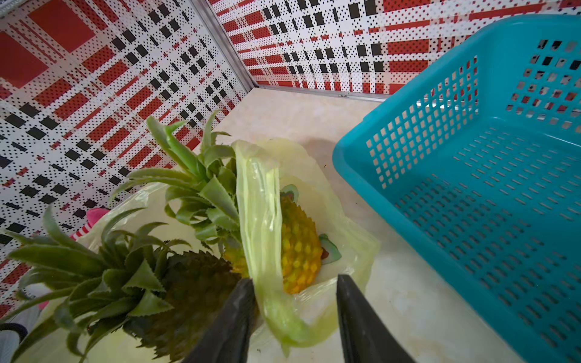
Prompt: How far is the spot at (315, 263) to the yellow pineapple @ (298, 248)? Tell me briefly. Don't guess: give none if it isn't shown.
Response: Somewhere around 1.7 inches.

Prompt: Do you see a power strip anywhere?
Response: no

